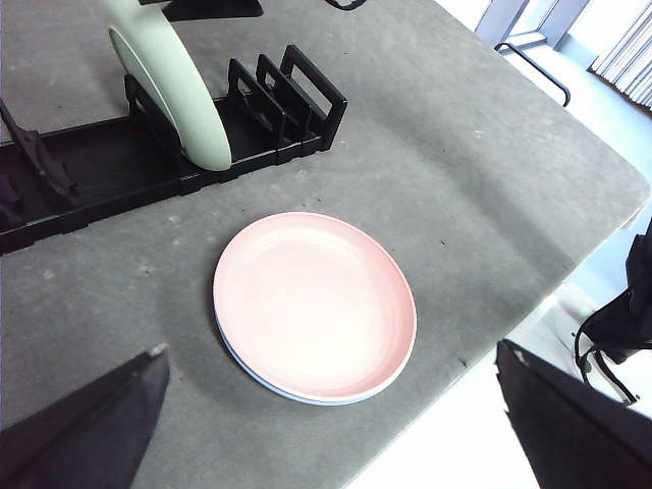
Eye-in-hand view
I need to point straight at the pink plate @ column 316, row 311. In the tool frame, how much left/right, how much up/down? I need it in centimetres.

The gripper should go 1.8 centimeters to the left and 15.2 centimeters down.

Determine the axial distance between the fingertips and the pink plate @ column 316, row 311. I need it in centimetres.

30.2 centimeters from the fingertips.

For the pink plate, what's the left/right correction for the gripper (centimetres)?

1.8 centimeters to the left, approximately.

